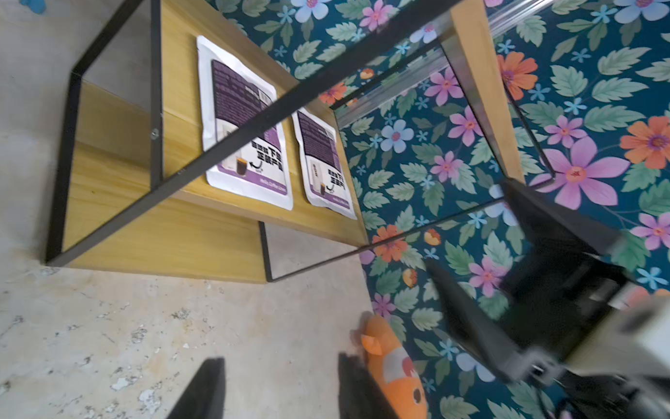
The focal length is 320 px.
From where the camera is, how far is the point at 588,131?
2.323 feet

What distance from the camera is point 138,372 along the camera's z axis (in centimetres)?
29.2

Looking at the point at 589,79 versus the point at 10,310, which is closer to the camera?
the point at 10,310

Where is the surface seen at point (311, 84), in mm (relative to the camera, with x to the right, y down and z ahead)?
(-11, -50, 136)

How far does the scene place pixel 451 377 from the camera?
76.8cm

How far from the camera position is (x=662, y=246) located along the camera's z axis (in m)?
0.649

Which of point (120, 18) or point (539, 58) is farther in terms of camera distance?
point (539, 58)

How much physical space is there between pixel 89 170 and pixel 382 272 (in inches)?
27.34

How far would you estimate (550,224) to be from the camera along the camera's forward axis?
10.53 inches

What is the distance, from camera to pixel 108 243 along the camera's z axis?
0.966ft

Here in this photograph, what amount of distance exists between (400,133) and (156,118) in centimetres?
75.8

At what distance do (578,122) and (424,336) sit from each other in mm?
525

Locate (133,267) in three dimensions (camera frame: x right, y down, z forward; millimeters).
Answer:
(-208, 56, 310)

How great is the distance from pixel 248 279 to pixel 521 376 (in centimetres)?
32.3

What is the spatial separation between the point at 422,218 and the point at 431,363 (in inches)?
11.94

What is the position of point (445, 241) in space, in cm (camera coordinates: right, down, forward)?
(24.8, 6.7, 80.9)

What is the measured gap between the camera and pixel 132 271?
31.1 cm

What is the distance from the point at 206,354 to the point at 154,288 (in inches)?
3.71

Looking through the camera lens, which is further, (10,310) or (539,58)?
(539,58)

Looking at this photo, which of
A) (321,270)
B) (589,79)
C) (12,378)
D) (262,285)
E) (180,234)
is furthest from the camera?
(589,79)

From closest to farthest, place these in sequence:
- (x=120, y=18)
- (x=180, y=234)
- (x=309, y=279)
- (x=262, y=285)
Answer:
1. (x=120, y=18)
2. (x=180, y=234)
3. (x=262, y=285)
4. (x=309, y=279)

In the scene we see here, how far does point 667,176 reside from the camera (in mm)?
655

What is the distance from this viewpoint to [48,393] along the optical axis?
0.751 feet
